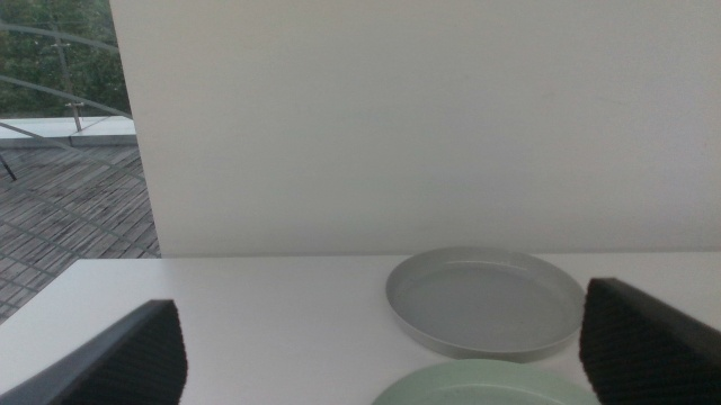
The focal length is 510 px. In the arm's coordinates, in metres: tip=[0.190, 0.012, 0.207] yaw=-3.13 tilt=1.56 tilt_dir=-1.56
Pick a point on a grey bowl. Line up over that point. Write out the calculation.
Grey bowl: pixel (484, 303)
Where the gripper would land: below the picture
Gap right in the picture: about 0.120 m
Gap up in the picture: about 0.325 m
Picture right, in the arm's axes = (cos(yaw), sin(yaw)) = (cos(-3.13), sin(-3.13)) = (-1.000, -0.012)
Picture up, in the arm's axes = (-sin(yaw), cos(yaw)) = (0.012, -1.000)
Move = gap right * picture right + gap up * picture up = 0.120 * (-1.000, -0.012) + 0.325 * (0.012, -1.000) = (-0.116, -0.326) m
New position = tip + move = (0.190, 0.012) + (-0.116, -0.326) = (0.074, -0.314) m
Distance to move = sqrt((-0.116)^2 + (-0.326)^2) = 0.346 m
Already lined up (within 0.02 m)? 0.346 >= 0.02, so no
